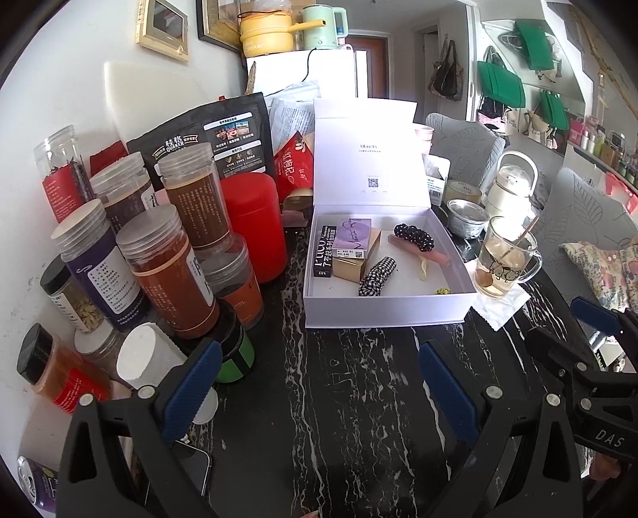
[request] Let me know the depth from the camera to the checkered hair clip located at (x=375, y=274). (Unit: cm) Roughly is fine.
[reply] 33
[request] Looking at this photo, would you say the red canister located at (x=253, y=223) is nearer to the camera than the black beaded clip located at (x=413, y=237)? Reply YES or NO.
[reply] YES
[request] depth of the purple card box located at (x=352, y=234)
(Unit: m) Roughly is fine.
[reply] 0.36
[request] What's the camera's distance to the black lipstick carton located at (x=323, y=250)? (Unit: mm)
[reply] 396
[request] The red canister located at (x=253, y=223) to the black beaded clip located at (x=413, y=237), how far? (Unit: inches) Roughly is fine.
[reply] 10
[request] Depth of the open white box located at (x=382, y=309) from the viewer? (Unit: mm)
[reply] 284
